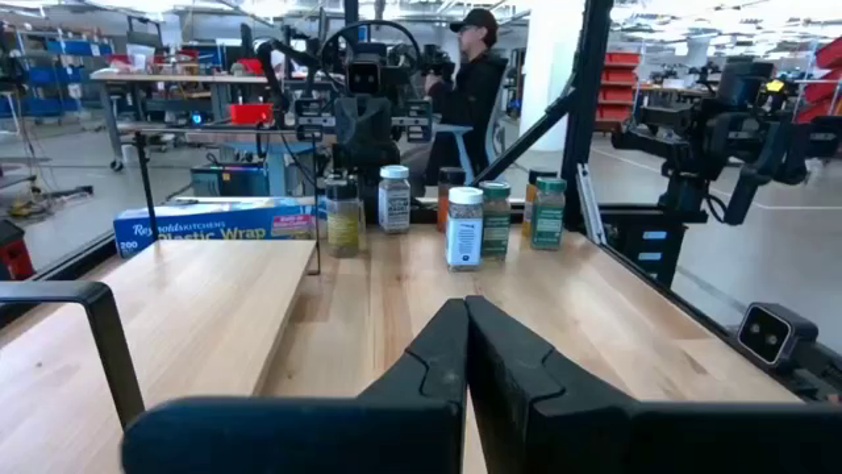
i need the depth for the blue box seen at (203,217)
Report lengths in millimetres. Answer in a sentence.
The blue box seen at (203,217) appears at a camera distance of 608 mm.
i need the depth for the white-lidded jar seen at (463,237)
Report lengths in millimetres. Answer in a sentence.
The white-lidded jar seen at (463,237) appears at a camera distance of 565 mm.
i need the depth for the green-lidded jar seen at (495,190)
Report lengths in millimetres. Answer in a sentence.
The green-lidded jar seen at (495,190) appears at a camera distance of 594 mm.
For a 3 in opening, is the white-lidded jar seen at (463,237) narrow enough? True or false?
True.
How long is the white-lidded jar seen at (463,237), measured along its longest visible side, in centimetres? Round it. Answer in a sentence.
In real life, the white-lidded jar seen at (463,237) is about 11 cm long.
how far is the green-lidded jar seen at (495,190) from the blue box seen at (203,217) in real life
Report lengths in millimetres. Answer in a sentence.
Measured in 3D, the distance from the blue box seen at (203,217) to the green-lidded jar seen at (495,190) is 418 mm.
